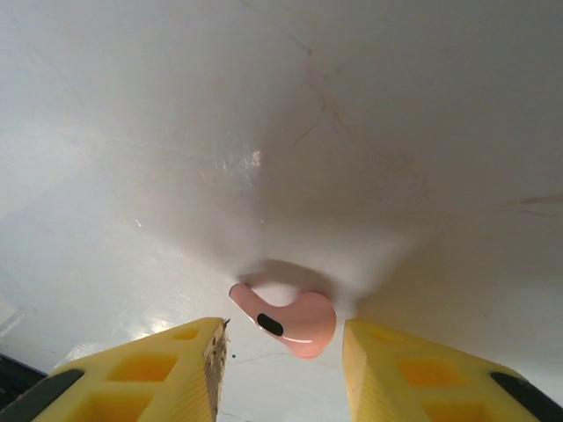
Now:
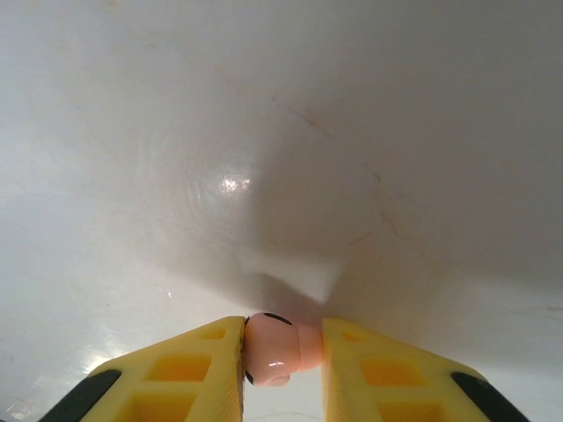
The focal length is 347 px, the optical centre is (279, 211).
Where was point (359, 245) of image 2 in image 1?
[304, 143]
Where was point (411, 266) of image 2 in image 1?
[363, 163]
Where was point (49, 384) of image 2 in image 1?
[69, 335]
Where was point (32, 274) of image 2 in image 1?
[26, 220]
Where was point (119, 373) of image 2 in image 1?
on the gripper
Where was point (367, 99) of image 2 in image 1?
out of view
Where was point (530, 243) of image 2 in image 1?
[493, 114]
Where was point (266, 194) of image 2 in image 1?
[202, 94]
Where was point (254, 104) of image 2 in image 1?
out of view
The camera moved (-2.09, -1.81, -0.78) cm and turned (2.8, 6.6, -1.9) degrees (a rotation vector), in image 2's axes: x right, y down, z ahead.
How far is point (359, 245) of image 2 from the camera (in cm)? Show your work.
Same point in image 1: (304, 143)
Lens distortion: small
Corrected for the turn = (304, 143) rotated by (-2.8, -6.6, 1.9) degrees = (266, 161)
Shift in x = 266 - 359 = -93 px
Pixels from centre = 266 - 279 = -13 px
Depth = (focal length · move right - pixels from centre · move ahead) / shift = (347 · (-2.09) - (-13) · (-0.78)) / (-93) = (-725.23 - 10.14) / (-93) = -735.37 / (-93) = 7.9 cm
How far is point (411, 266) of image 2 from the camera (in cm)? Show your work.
Same point in image 1: (363, 163)
Lens distortion: small
Corrected for the turn = (363, 163) rotated by (-2.8, -6.6, 1.9) degrees = (323, 183)
Shift in x = 323 - 411 = -88 px
Pixels from centre = 323 - 279 = 44 px
Depth = (focal length · move right - pixels from centre · move ahead) / shift = (347 · (-2.09) - 44 · (-0.78)) / (-88) = (-725.23 - (-34.32)) / (-88) = -690.91 / (-88) = 7.9 cm
